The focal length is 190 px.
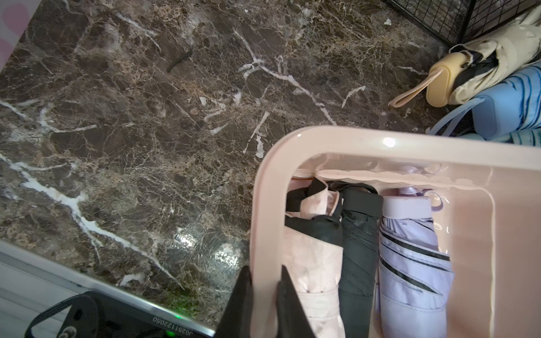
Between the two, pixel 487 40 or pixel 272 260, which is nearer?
pixel 272 260

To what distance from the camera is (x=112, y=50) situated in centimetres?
21.1

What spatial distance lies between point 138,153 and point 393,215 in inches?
10.43

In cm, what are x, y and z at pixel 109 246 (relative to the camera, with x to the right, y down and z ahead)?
(-16.7, 7.8, 20.4)

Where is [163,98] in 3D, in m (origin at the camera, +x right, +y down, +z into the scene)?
(-0.114, -0.075, 0.215)

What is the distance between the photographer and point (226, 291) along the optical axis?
216 mm

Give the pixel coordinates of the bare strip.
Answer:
[468, 248]

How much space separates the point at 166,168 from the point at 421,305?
0.273 m

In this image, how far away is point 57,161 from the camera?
7.91 inches

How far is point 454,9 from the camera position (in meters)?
0.261

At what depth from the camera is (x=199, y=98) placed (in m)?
0.220

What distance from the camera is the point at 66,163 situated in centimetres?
20.2

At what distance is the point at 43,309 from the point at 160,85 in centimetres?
24.9

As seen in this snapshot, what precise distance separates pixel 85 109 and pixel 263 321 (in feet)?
0.855

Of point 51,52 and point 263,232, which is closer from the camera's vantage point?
point 263,232

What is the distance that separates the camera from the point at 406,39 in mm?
251

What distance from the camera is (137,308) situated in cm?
20.3
